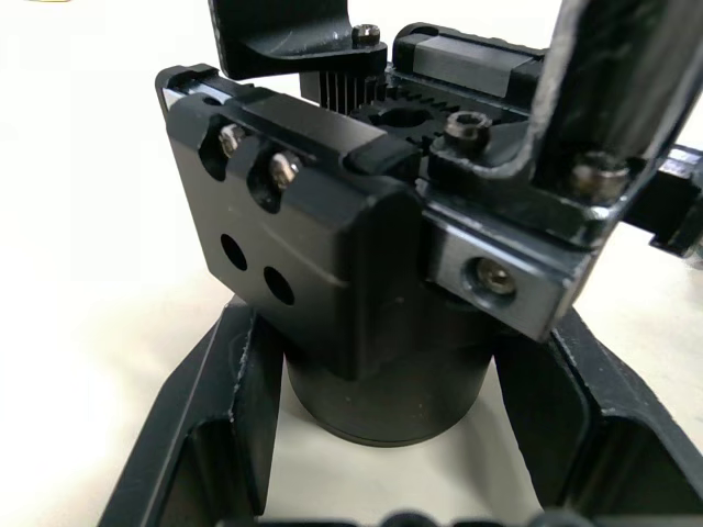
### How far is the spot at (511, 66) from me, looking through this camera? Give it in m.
0.064 m.

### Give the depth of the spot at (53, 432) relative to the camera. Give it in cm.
8.9 cm.

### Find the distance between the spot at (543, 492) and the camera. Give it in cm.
6.9 cm.

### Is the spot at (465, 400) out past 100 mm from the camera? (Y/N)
N.

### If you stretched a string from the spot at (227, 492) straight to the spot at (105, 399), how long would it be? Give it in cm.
4.7 cm.

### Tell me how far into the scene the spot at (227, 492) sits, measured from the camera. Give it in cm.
6.3 cm.

